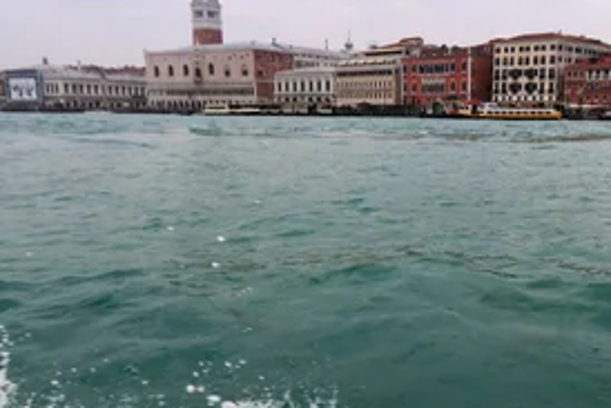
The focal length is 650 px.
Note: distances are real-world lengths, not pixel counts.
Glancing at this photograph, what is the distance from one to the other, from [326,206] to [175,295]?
5.52m

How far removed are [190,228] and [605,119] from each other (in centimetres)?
6357

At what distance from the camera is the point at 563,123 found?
181ft

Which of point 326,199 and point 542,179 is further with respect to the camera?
point 542,179

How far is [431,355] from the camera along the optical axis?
156 inches

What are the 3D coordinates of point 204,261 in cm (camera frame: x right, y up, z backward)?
(-96, -59, -682)

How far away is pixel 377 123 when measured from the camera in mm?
58410

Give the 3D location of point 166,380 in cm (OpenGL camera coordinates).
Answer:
(-75, -99, -385)

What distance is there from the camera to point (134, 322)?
16.1 ft

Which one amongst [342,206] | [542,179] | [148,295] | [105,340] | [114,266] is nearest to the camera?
[105,340]

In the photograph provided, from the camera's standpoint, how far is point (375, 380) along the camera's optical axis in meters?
3.66

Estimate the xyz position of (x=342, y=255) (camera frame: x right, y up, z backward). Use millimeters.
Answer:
(417, -553, -6996)

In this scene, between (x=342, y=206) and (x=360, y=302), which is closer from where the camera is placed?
(x=360, y=302)

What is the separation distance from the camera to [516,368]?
364 cm

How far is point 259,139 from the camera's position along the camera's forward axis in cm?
3546

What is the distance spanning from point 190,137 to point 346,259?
3160cm

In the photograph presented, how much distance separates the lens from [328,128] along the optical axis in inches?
1988

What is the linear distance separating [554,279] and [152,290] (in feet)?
11.4

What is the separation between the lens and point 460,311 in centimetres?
482

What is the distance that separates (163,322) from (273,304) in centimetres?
82

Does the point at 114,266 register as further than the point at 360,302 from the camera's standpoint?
Yes

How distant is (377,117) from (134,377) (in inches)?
2999

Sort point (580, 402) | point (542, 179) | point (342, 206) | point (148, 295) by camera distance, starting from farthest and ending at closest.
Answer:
1. point (542, 179)
2. point (342, 206)
3. point (148, 295)
4. point (580, 402)
